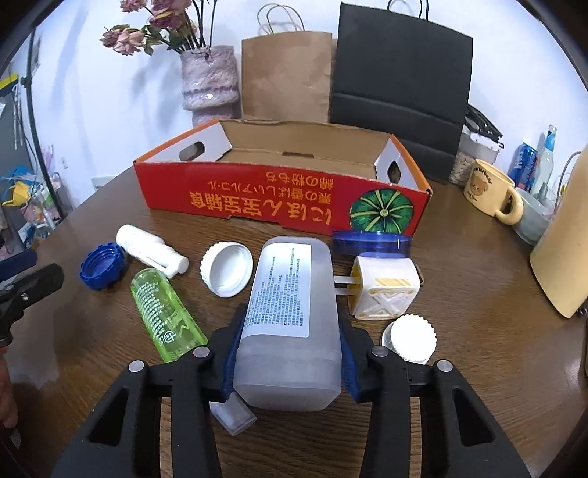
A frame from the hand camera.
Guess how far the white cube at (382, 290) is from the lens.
That's 0.131 m.
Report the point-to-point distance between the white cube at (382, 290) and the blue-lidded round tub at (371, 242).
Best guess: 0.035 m.
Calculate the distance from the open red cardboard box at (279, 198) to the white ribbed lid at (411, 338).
Just about 0.159 m.
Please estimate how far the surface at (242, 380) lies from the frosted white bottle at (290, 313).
~0.033 m
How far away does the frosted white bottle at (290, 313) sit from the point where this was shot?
0.088 m, roughly.
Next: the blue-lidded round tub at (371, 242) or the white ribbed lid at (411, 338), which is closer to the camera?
Should be the white ribbed lid.
